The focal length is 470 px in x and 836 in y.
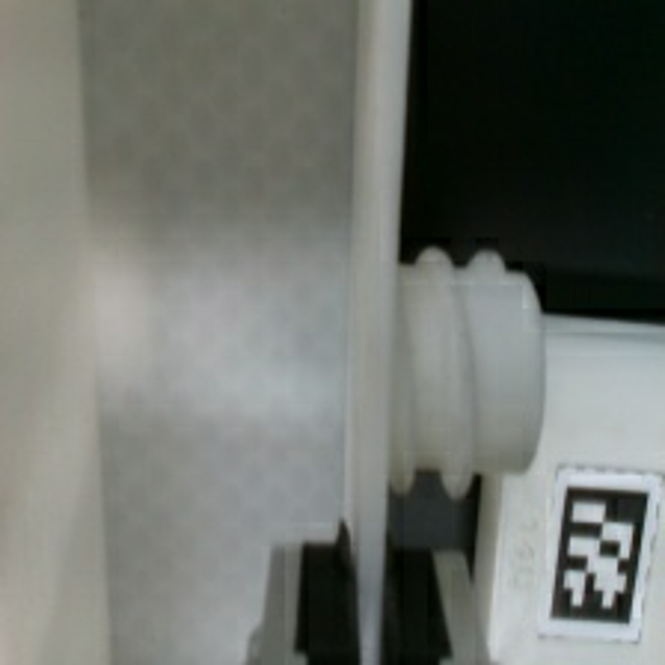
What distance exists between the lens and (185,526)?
0.115 meters

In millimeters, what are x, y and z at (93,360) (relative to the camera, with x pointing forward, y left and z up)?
(101, 52, -4)

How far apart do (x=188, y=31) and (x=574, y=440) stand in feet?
0.320

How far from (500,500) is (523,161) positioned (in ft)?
0.143

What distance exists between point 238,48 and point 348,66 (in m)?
0.023

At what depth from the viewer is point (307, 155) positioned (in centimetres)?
10.3

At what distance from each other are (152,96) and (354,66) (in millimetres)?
43

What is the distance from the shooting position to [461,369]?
67 millimetres

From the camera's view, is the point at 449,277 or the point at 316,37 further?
the point at 316,37

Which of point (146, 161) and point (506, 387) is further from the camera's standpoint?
point (146, 161)

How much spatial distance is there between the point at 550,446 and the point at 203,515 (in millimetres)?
82

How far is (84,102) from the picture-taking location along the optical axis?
0.299 feet

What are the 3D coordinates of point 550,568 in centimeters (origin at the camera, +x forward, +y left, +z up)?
(11.0, -5.0, -3.2)

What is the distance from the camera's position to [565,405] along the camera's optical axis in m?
0.104

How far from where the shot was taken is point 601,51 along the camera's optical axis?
0.341 feet

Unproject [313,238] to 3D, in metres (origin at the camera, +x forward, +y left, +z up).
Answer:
(0.106, 0.005, 0.011)

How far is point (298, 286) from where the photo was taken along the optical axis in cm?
10.7

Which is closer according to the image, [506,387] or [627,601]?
[506,387]

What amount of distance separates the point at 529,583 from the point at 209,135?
0.093 meters

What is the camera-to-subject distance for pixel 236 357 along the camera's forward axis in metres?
0.109

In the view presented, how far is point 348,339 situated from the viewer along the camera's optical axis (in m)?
0.110
